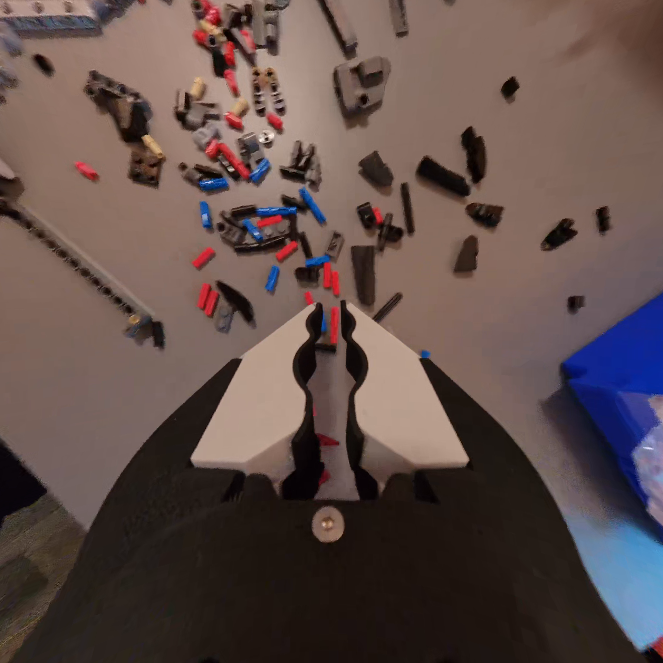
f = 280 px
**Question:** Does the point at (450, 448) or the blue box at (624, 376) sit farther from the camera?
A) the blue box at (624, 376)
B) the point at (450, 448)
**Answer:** A

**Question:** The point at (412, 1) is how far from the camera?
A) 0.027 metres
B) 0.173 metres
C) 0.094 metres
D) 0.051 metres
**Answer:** B

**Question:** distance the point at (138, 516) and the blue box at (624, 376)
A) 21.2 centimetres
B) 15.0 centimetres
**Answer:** A

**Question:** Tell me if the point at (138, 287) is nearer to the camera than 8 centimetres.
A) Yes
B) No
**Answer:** B

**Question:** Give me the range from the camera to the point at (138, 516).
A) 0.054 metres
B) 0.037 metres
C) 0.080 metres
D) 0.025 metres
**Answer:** A

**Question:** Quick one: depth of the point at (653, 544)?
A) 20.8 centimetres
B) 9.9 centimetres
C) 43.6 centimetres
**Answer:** A

